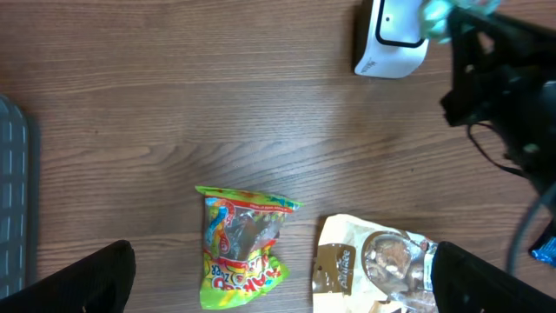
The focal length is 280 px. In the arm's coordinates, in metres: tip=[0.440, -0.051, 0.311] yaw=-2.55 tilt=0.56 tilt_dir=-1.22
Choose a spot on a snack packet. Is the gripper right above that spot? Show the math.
Snack packet: pixel (246, 214)
Spot straight below the gripper: (246, 199)
Error right in the image ≈ -0.001 m
Error up in the image ≈ -0.017 m
Image right, in the arm's axes = (cos(yaw), sin(yaw)) = (cos(-2.55), sin(-2.55)) = (-0.830, -0.558)
Image up, in the arm's axes = (-sin(yaw), cos(yaw)) = (0.558, -0.830)
Move = error right × image right + error up × image up = -0.001 × (-0.830, -0.558) + (-0.017) × (0.558, -0.830) = (-0.009, 0.015) m
Target = tip + move = (0.440, -0.051) + (-0.009, 0.015) = (0.431, -0.036) m
Length of the move = √((-0.009)² + 0.015²) = 0.017 m
Lined up (within 0.02 m)? 0.017 < 0.02, so yes
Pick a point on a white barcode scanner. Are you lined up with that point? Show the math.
White barcode scanner: pixel (391, 44)
Spot straight below the gripper: (246, 199)
Error right in the image ≈ 0.189 m
Error up in the image ≈ 0.211 m
Image right, in the arm's axes = (cos(yaw), sin(yaw)) = (cos(-2.55), sin(-2.55)) = (-0.830, -0.558)
Image up, in the arm's axes = (-sin(yaw), cos(yaw)) = (0.558, -0.830)
Move = error right × image right + error up × image up = 0.189 × (-0.830, -0.558) + 0.211 × (0.558, -0.830) = (-0.039, -0.281) m
Target = tip + move = (0.440, -0.051) + (-0.039, -0.281) = (0.401, -0.332) m
Length of the move = √((-0.039)² + (-0.281)²) = 0.284 m
Lined up (within 0.02 m)? 0.284 ≥ 0.02, so no
